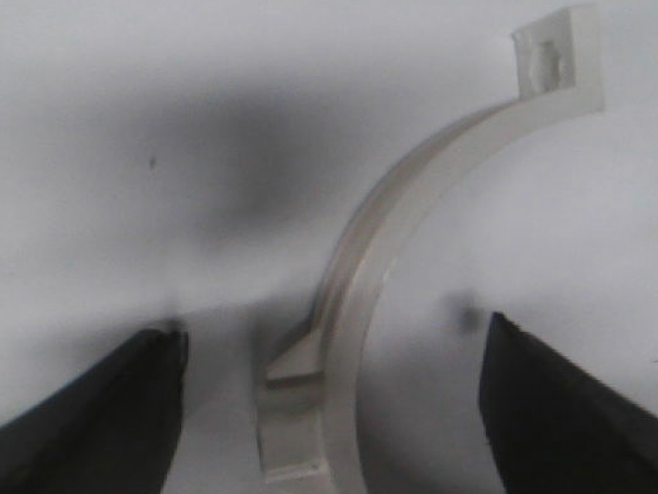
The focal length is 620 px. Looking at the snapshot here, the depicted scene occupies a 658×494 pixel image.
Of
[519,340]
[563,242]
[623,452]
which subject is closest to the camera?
[623,452]

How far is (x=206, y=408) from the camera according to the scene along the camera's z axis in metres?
0.124

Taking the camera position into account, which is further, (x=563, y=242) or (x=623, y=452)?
(x=563, y=242)

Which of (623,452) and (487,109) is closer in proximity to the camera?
(623,452)

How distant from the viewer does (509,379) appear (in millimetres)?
112

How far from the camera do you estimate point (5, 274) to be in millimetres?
113

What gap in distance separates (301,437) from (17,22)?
90 mm

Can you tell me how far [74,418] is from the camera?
3.20 inches

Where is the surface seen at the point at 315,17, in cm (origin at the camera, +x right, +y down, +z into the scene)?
(-0.3, -4.5, 12.1)

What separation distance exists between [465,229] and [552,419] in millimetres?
47

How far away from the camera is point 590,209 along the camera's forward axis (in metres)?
0.138

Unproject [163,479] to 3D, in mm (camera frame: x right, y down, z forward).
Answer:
(-29, 41, 112)

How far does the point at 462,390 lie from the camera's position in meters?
0.134

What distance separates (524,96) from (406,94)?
0.025 meters

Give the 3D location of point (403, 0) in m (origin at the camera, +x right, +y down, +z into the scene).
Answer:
(0.015, -0.049, 0.124)

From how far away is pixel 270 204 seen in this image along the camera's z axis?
0.402 ft

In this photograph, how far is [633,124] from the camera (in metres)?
0.138

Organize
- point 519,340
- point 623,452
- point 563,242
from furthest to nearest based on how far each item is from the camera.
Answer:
1. point 563,242
2. point 519,340
3. point 623,452

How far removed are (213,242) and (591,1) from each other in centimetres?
9.4

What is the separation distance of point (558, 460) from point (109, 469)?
0.215 feet

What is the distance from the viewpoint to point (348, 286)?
0.387 ft

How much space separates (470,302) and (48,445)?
0.087 meters
